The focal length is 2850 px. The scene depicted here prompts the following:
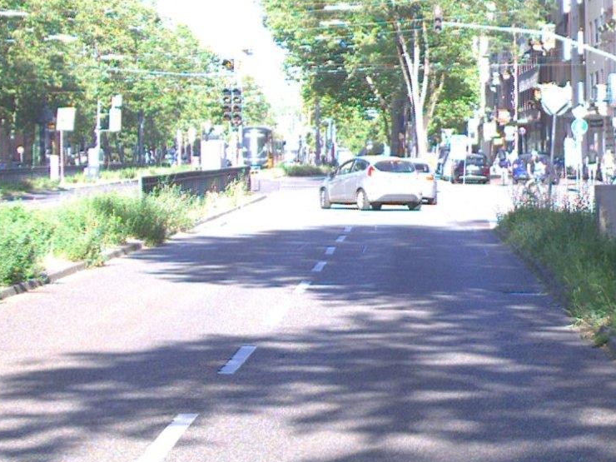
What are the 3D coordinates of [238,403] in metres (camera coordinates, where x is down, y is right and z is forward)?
(1.06, -0.43, 17.80)

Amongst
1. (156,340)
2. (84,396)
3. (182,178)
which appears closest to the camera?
(84,396)

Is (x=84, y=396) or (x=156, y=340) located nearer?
(x=84, y=396)

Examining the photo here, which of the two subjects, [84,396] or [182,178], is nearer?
[84,396]

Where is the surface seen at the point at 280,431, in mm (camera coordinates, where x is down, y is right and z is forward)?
(1113, -154, 15966)

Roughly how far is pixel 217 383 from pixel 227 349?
365cm

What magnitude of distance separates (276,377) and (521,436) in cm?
451

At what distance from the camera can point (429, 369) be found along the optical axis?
20973mm

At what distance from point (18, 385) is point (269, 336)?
5.53m

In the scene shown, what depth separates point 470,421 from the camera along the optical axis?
1665 centimetres

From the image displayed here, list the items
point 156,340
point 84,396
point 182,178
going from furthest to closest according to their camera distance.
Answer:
point 182,178, point 156,340, point 84,396

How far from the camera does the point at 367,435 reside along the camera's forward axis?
1588 cm

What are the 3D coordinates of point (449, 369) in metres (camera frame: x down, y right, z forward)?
(1.01, 1.04, 20.98)

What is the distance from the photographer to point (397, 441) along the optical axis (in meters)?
15.5

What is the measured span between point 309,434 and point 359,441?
525 mm

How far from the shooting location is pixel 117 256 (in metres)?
36.7

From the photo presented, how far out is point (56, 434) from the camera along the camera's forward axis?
15851mm

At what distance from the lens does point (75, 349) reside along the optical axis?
2279 centimetres

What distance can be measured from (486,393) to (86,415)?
10.00 ft

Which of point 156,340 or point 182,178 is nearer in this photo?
point 156,340

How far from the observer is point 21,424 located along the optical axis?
1649 cm

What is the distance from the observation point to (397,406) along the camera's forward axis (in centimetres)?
1767

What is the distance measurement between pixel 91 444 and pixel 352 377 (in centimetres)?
507
